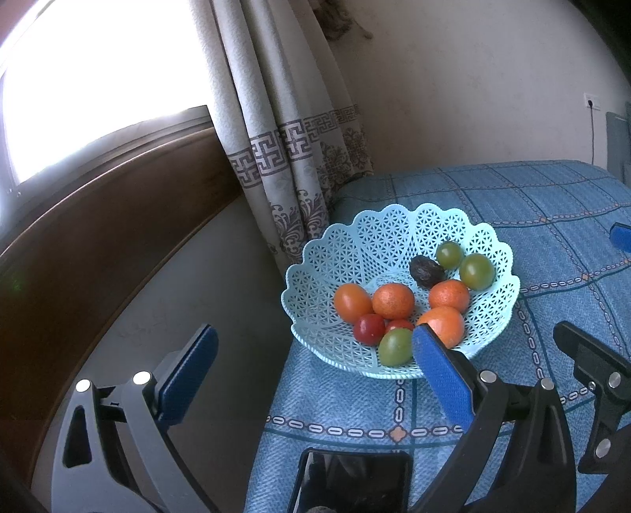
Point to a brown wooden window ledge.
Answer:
[98, 237]

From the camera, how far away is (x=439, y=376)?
0.261ft

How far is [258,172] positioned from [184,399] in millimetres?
263

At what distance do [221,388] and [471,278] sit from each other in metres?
0.295

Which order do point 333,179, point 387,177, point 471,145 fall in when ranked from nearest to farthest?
1. point 387,177
2. point 333,179
3. point 471,145

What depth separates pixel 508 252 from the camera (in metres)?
0.163

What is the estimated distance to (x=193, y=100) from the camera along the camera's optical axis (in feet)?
1.150

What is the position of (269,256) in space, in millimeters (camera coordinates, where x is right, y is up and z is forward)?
(-69, 5, 387)

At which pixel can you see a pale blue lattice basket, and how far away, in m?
[378, 241], 0.289 m

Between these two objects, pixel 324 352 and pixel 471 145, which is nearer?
pixel 324 352

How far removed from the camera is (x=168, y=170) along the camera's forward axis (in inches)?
8.86

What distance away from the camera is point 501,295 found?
0.153m

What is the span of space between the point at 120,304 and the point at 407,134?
3.954 ft

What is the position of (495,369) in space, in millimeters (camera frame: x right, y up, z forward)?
(148, -89, 140)

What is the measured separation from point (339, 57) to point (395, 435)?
1266 millimetres

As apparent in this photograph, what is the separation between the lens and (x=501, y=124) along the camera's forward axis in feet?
2.548

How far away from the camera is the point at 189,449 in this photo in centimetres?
16.9

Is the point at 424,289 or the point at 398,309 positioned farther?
the point at 424,289

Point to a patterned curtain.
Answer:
[284, 138]

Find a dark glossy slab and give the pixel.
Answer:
(351, 481)

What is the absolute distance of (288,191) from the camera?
0.285m
